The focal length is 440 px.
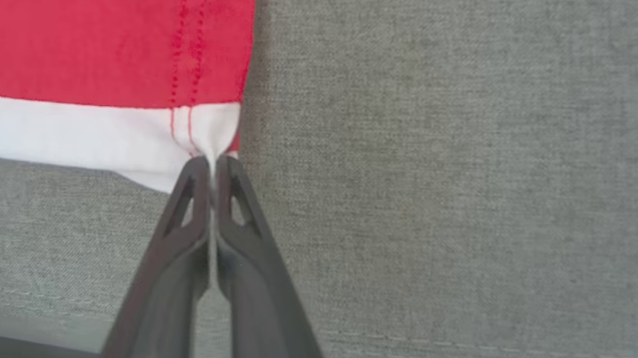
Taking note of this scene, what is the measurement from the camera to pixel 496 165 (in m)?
0.123

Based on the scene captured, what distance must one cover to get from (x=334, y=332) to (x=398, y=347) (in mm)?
17

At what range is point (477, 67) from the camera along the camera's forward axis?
12.0 centimetres

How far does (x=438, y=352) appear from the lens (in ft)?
0.426

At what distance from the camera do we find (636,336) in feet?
0.427

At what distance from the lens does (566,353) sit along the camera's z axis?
0.130 meters

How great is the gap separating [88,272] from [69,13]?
0.079m

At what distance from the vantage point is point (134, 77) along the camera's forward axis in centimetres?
11.8

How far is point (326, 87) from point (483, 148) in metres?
0.043

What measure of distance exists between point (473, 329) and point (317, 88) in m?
0.075

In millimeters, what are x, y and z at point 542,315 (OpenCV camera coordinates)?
(56, 34, 129)

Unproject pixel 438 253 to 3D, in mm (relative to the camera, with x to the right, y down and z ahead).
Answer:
(30, 19, 126)

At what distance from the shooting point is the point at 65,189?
4.81 inches

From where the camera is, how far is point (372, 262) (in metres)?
0.126

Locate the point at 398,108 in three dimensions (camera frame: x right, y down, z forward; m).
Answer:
(0.021, -0.019, 0.120)

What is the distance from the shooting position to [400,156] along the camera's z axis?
12.2 cm

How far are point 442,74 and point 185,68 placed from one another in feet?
0.227

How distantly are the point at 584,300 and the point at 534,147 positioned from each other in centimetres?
4.1
